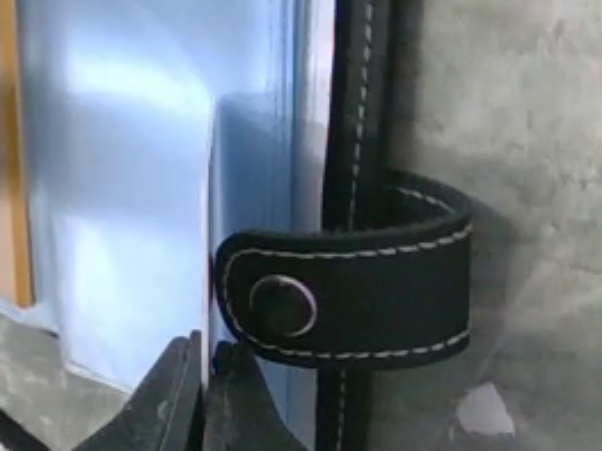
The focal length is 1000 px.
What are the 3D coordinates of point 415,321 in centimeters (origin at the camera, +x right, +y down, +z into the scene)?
(1.6, 1.3, 13.8)

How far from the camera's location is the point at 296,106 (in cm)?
15.4

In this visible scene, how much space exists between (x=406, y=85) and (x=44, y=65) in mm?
81

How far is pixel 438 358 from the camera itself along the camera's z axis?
14.4 cm

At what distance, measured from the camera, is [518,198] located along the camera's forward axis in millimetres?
143

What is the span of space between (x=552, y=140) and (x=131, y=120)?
7.9cm

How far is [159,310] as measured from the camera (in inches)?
7.35

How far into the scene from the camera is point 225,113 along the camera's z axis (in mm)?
164

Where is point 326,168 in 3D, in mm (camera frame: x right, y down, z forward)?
(4, -9, 153)

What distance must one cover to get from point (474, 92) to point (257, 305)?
43 millimetres

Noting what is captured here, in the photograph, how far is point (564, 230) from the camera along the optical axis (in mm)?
139

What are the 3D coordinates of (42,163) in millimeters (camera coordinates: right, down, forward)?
(-54, -13, 204)

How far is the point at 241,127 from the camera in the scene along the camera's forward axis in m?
0.16

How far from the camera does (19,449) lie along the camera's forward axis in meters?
0.26

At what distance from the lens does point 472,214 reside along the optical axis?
0.14 m
